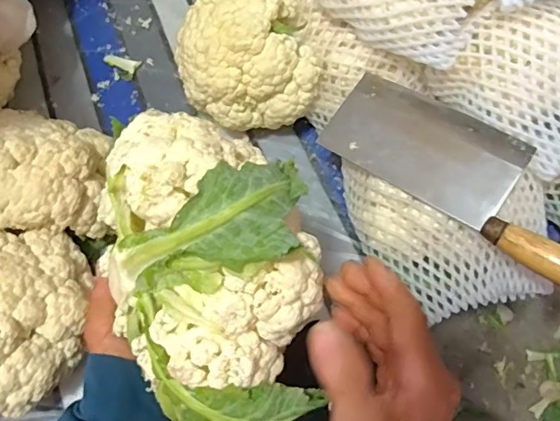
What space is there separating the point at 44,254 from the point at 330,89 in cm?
34.4

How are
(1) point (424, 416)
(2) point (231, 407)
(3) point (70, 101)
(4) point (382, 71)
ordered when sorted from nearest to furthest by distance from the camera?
1. (1) point (424, 416)
2. (2) point (231, 407)
3. (4) point (382, 71)
4. (3) point (70, 101)

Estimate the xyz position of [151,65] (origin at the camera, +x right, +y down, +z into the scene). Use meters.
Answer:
(-0.174, -0.196, 0.671)

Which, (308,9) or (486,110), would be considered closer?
(486,110)

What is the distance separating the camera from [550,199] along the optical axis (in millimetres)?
541

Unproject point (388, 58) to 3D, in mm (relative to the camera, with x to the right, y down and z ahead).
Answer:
(116, -164, 537)

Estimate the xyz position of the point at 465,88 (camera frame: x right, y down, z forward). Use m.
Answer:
(0.185, -0.121, 0.498)

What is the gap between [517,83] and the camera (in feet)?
1.517

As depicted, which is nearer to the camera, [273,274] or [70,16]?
[273,274]

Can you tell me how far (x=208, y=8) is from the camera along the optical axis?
0.529 m

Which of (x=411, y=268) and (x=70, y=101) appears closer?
(x=411, y=268)

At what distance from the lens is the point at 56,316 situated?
422 mm

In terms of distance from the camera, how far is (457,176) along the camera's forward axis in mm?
463

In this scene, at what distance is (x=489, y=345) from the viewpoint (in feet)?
3.041

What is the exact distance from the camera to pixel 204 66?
52.6 centimetres

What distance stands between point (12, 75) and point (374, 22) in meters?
0.393

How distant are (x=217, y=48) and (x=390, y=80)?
0.616 feet

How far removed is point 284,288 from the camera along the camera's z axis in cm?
28.2

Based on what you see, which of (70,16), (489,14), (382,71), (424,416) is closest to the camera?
(424,416)

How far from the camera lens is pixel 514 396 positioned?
887 mm

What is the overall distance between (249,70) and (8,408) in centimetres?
37.8

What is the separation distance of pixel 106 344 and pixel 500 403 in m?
0.756

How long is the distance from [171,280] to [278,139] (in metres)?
0.346
